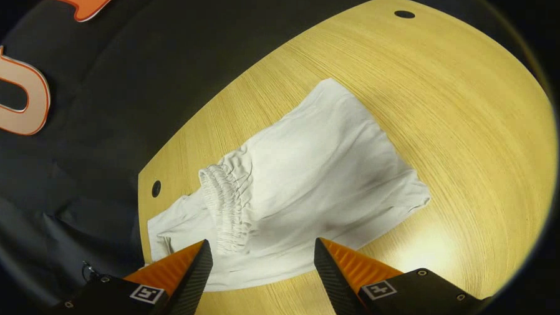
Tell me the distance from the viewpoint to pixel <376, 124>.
about 0.216 metres
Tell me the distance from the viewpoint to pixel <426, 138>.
about 0.220 metres
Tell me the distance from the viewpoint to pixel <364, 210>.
about 0.192 metres
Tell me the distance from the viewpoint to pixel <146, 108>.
about 0.411 metres
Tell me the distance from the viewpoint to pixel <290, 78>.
about 0.401 metres
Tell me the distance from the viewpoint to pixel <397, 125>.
about 0.250 metres
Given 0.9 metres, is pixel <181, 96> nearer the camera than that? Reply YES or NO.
YES
